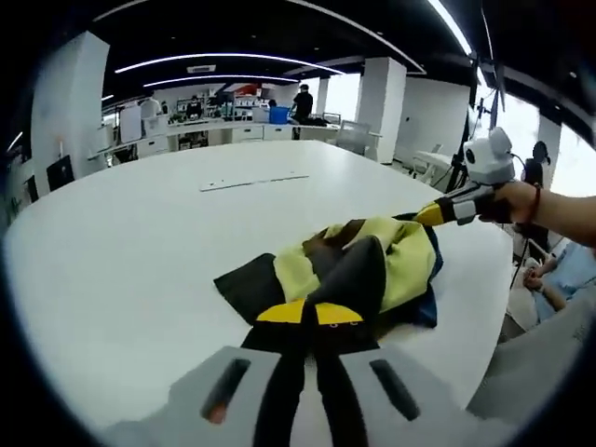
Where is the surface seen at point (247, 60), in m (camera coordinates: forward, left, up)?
(4.301, 1.802, 4.821)

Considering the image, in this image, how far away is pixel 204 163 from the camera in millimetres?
608

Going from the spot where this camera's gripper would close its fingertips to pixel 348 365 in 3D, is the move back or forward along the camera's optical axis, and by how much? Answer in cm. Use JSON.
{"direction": "back", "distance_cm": 6.9}

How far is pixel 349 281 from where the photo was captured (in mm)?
136

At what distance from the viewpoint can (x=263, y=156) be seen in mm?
713

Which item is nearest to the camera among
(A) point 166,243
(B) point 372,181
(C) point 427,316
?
(C) point 427,316

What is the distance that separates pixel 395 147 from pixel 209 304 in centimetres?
557.1

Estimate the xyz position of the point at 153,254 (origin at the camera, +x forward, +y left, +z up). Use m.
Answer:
(0.223, 0.228, -0.053)

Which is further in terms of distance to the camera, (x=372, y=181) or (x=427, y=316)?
(x=372, y=181)

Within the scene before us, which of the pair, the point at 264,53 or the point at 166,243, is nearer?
the point at 166,243

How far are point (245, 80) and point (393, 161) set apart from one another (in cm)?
549.6

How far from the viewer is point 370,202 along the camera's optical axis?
1.462 feet

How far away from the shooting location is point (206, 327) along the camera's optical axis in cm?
15.6

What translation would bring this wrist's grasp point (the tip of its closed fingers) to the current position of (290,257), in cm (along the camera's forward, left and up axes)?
(9.7, 1.6, 0.7)

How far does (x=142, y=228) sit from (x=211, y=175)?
0.280 metres

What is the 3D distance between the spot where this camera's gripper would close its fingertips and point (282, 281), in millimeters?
80

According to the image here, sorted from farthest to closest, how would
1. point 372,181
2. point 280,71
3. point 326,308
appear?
point 280,71
point 372,181
point 326,308

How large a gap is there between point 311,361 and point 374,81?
4.951m

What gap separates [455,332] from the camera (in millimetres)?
155

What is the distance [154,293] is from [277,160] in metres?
0.594

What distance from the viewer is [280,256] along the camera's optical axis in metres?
0.229

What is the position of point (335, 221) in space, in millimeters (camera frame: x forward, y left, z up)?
(355, -53, -4)

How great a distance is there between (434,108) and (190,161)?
5.213m

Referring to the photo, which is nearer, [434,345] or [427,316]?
[434,345]

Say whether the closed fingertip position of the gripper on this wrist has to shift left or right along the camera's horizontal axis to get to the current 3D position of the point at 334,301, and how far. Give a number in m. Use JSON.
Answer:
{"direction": "right", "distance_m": 0.021}

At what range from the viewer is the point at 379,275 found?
0.492ft

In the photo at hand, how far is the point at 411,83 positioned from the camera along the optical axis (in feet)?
12.238
